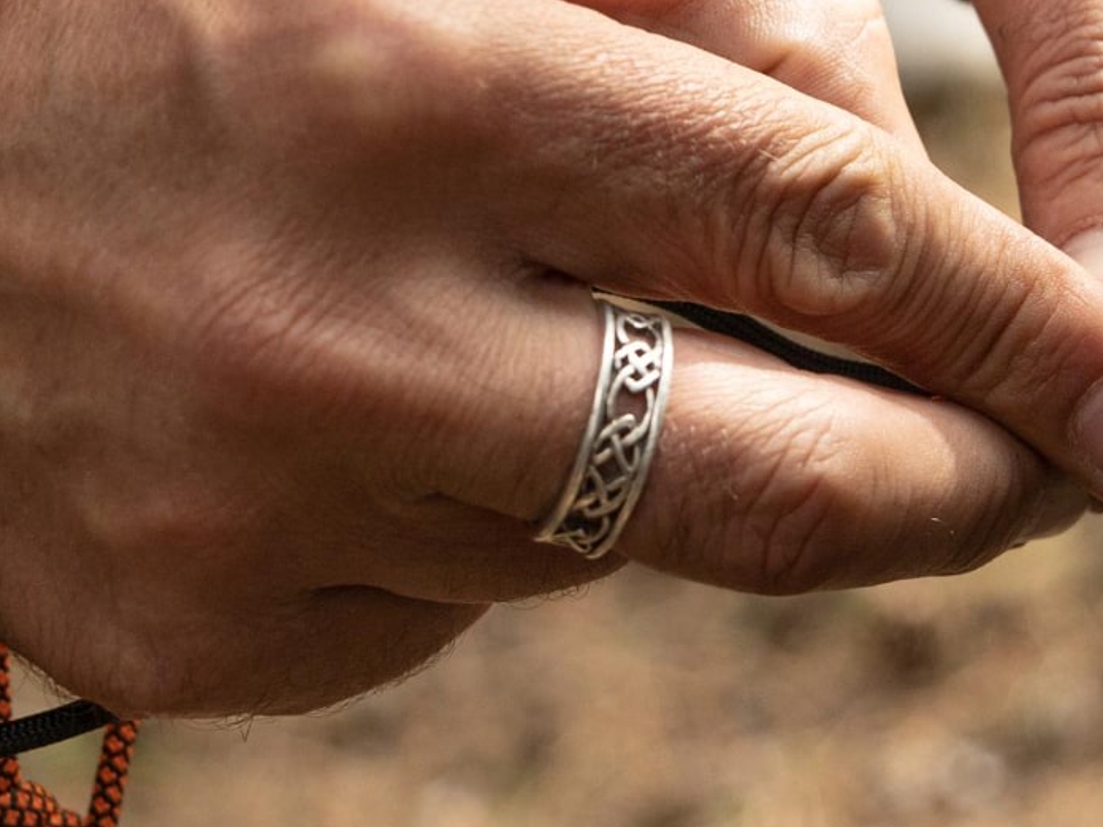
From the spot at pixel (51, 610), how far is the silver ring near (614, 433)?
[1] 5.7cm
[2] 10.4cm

1

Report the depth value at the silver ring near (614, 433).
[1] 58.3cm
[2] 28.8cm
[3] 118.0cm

2

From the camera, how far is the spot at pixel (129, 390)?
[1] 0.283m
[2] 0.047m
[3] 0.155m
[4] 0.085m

1

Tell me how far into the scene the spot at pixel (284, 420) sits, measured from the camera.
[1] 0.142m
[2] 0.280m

2

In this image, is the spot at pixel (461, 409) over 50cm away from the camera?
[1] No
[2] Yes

1

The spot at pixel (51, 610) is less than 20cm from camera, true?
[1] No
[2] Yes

1

